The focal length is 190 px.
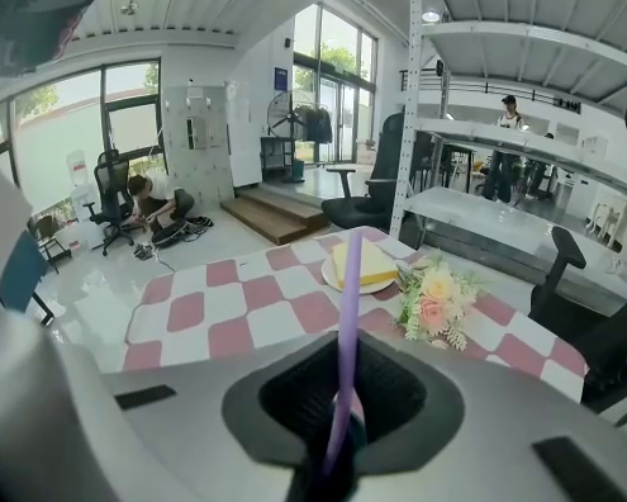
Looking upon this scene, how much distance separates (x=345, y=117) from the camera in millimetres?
4338

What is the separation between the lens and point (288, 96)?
287.6cm

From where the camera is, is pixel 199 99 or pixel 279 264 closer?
pixel 279 264

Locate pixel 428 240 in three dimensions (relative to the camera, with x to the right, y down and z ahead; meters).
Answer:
(0.885, -0.077, 1.299)

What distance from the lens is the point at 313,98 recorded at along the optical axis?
358.9 cm

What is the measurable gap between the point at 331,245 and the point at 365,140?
580.6cm

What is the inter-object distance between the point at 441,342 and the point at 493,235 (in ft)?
2.112

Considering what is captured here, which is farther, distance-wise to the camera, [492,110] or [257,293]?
[492,110]

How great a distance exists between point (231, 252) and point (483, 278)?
2071 millimetres

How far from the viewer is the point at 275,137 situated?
304.3 centimetres

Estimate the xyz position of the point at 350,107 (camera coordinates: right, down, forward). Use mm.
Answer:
(851, -3862, 4273)

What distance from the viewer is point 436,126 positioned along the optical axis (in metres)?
0.554

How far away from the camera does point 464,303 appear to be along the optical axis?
22.3 centimetres

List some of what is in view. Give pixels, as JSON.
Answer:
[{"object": "thin purple plastic straw", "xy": [348, 299]}, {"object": "yellow block", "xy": [364, 264]}]

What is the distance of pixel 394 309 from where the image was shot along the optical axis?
29.0 cm

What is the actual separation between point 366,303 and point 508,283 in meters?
1.299

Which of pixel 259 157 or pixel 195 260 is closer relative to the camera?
pixel 195 260

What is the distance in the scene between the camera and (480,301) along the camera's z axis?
26.6 cm
